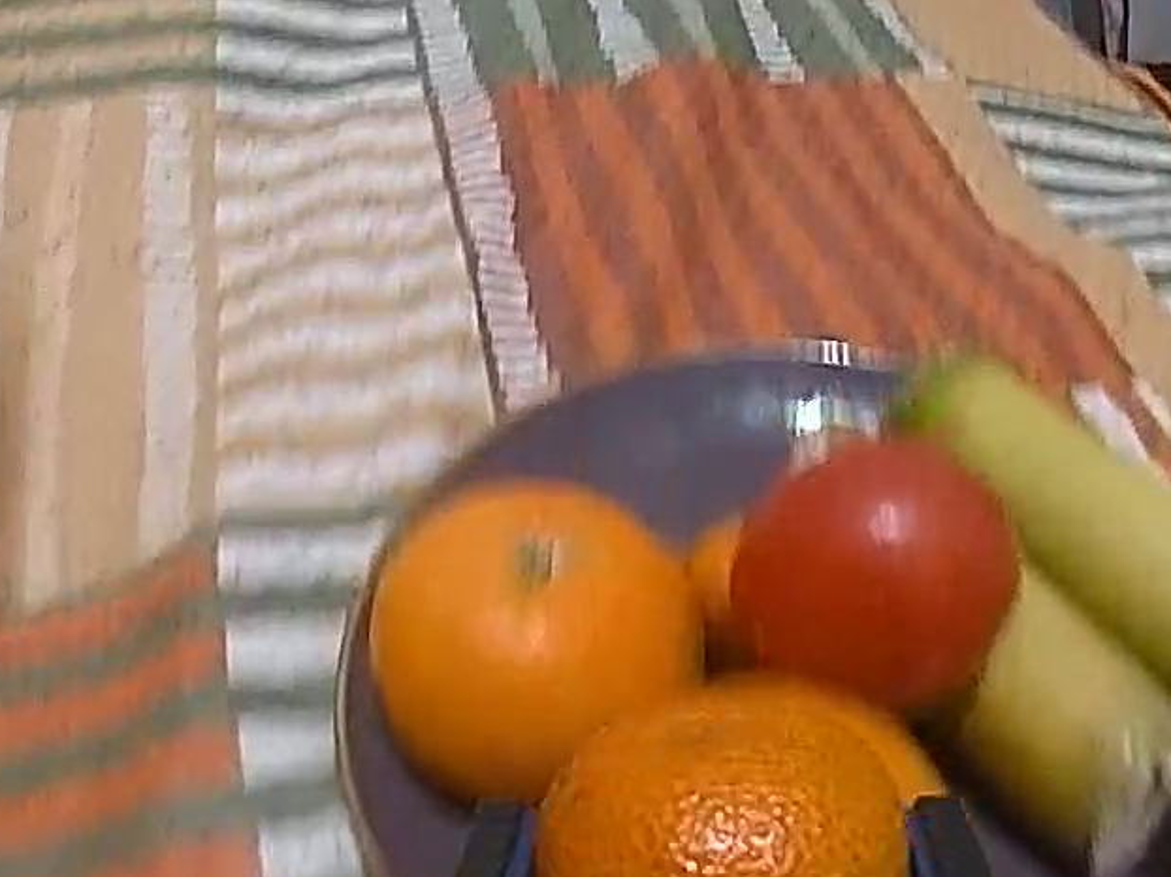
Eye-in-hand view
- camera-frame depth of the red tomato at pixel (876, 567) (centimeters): 18.9
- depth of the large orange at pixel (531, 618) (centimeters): 20.1
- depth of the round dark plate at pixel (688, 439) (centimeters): 28.2
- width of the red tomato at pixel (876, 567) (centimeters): 4.7
